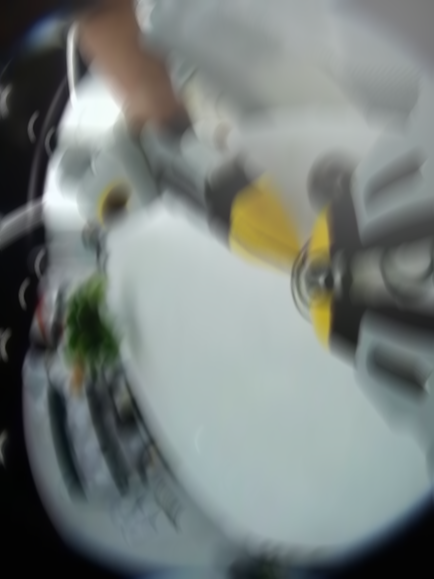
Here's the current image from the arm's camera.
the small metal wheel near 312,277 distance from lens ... 12 cm
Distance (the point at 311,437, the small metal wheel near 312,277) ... 17 cm
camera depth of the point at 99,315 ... 58 cm
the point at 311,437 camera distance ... 13 cm
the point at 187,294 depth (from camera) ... 30 cm
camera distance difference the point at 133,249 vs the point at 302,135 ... 47 cm
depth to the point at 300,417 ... 15 cm
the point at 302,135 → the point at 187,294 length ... 27 cm
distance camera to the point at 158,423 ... 65 cm
